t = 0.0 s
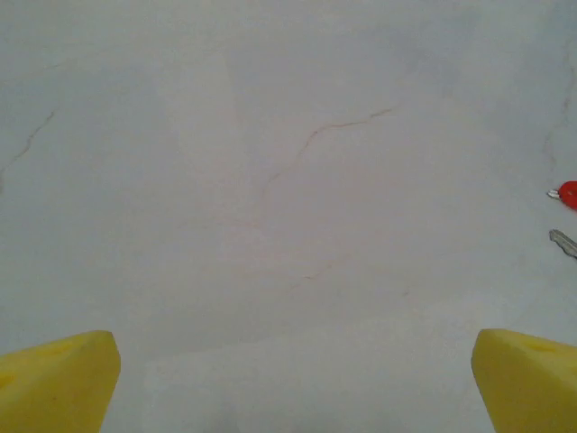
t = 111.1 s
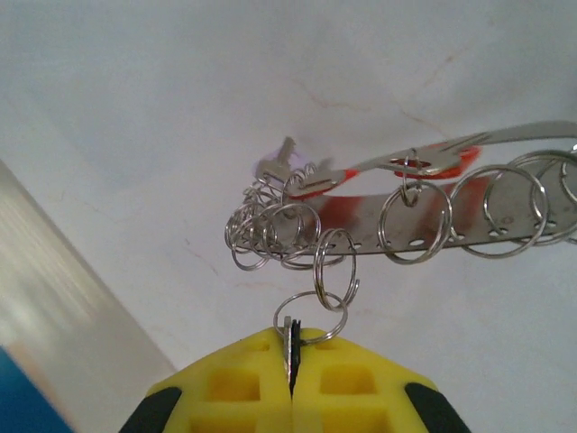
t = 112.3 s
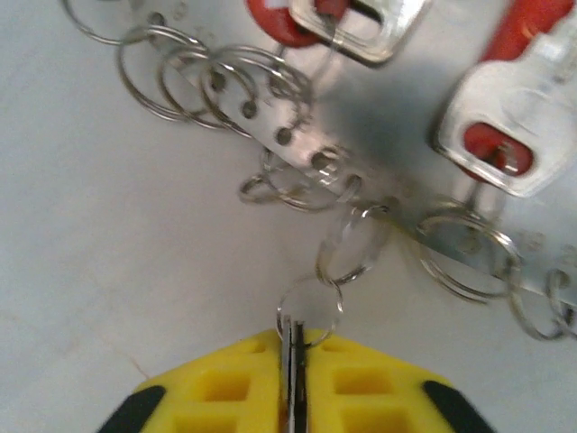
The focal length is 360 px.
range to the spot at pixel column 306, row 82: 7.9 centimetres.
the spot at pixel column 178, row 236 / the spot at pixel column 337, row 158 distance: 5.3 centimetres.
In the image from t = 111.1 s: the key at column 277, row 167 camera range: 26.5 centimetres.
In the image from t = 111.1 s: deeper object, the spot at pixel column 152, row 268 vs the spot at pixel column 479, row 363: The spot at pixel column 152, row 268.
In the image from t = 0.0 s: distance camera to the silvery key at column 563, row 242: 19.8 centimetres.
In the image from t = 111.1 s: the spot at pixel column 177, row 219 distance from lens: 36.1 centimetres.
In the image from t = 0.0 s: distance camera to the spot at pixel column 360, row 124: 25.7 centimetres.
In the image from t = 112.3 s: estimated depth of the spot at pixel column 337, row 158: 8.3 centimetres.
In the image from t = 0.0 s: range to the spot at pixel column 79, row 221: 22.1 centimetres.
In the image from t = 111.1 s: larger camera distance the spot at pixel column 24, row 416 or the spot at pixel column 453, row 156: The spot at pixel column 24, row 416.
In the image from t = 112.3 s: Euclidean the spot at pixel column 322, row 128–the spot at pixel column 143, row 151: 5.0 centimetres.
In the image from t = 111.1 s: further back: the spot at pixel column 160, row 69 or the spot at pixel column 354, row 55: The spot at pixel column 160, row 69.
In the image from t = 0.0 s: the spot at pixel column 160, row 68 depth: 30.6 centimetres.
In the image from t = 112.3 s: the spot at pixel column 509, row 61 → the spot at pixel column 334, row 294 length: 6.9 centimetres.
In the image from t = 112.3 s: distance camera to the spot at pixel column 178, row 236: 10.5 centimetres.
